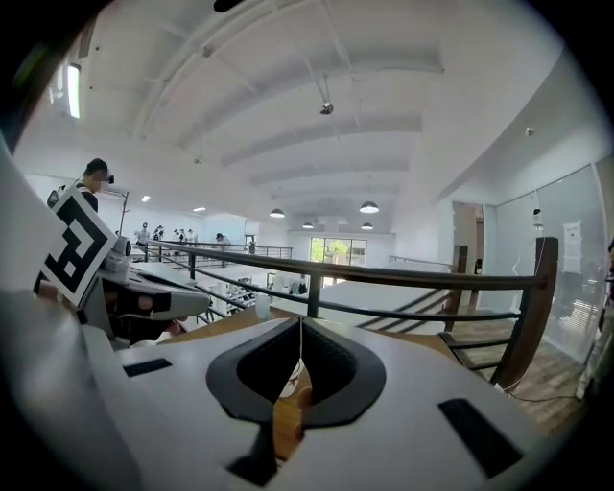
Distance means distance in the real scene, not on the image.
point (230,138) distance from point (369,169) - 360 cm
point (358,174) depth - 377 cm
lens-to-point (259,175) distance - 414 cm
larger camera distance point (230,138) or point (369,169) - point (369,169)
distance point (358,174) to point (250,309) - 431 cm
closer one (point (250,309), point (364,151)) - point (250,309)
